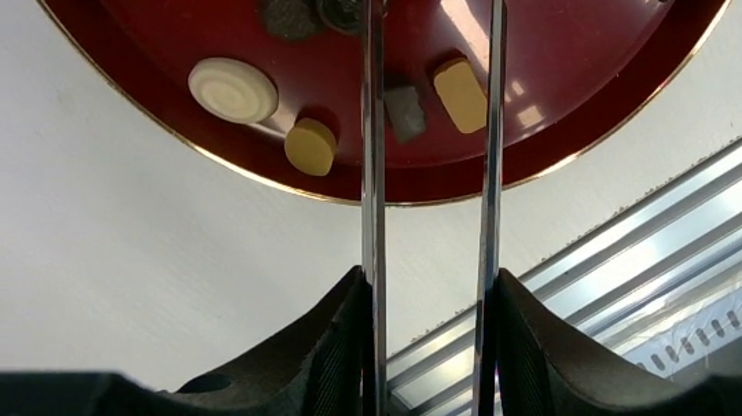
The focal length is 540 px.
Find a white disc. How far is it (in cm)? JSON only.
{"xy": [237, 92], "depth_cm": 23.6}
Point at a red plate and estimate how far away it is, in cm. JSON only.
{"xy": [594, 45], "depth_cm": 25.3}
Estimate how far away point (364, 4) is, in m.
0.208
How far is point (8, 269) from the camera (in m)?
0.284
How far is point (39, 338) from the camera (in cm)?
30.6
